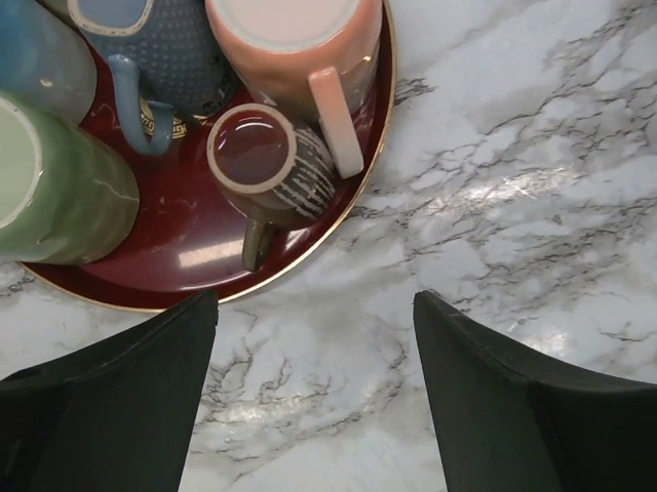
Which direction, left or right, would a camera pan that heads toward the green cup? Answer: left
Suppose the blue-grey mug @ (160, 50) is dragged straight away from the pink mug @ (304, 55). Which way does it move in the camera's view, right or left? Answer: left
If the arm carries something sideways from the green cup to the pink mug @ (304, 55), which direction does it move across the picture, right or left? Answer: right
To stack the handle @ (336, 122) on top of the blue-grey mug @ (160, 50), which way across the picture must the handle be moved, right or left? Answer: left
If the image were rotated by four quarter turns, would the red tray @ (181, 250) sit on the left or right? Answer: left
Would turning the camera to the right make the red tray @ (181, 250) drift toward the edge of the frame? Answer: yes
